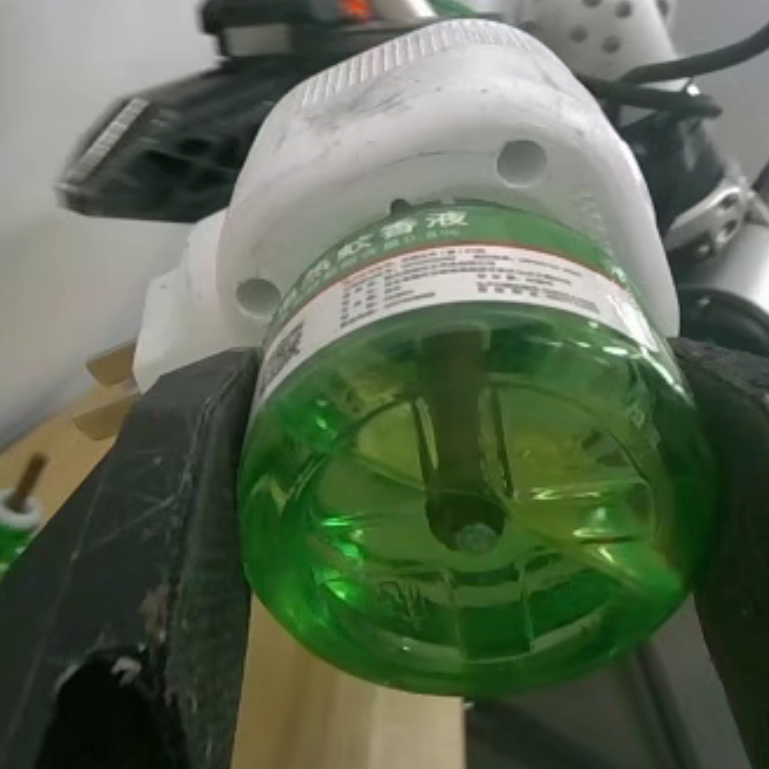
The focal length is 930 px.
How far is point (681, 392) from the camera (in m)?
0.078
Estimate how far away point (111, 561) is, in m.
0.063
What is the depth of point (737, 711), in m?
0.075
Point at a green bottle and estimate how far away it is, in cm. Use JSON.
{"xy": [481, 477], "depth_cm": 8.0}
